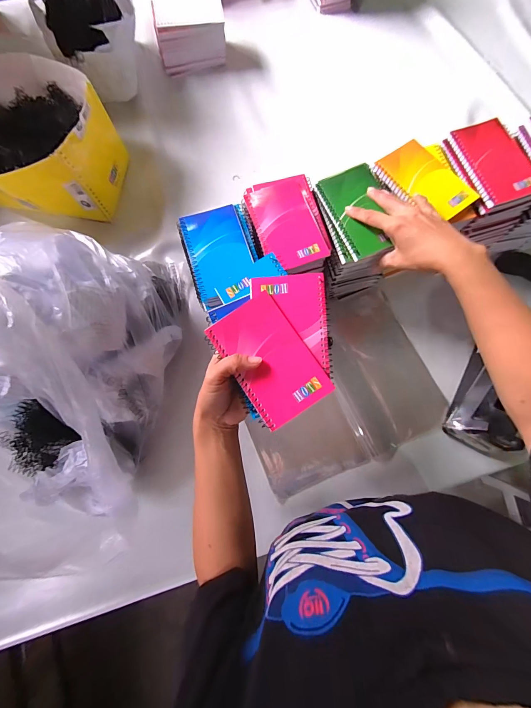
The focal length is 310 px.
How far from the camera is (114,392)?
427 mm

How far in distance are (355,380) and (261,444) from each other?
0.629 ft

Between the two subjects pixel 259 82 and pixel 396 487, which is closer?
pixel 396 487

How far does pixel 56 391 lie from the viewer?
1.076ft

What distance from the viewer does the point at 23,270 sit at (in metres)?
0.340

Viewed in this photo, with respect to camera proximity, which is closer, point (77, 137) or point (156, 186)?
point (77, 137)

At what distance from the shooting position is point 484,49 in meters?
0.707

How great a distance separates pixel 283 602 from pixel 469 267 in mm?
360

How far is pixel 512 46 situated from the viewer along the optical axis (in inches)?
27.28

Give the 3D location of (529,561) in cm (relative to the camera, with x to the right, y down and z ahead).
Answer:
(17.7, 13.9, 20.5)

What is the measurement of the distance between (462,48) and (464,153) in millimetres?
506

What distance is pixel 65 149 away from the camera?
448mm

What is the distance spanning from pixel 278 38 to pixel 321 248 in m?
0.614

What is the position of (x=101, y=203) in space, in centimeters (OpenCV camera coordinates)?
(-29.0, -26.6, 54.1)

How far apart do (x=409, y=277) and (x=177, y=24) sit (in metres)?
0.654

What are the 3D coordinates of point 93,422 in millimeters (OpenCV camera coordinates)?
(-190, 76, 339)

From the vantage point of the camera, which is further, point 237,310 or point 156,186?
point 156,186

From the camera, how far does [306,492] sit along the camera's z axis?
1.585 ft

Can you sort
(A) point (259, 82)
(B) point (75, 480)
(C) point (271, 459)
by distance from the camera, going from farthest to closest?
(A) point (259, 82) > (C) point (271, 459) > (B) point (75, 480)

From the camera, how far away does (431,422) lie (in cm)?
50.6

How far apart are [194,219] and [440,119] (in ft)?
1.935

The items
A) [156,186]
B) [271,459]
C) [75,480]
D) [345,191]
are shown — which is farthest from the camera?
[156,186]

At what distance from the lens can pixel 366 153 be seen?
0.633 metres
